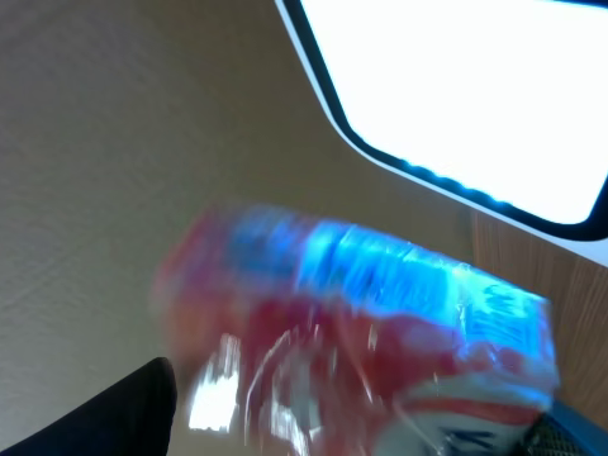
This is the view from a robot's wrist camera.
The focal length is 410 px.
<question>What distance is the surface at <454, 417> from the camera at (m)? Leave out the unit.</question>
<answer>0.065</answer>
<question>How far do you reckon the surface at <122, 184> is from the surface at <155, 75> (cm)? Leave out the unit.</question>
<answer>5.4</answer>
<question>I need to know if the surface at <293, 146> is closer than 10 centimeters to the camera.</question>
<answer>No</answer>
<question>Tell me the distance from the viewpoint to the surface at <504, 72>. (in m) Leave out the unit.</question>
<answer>0.077</answer>
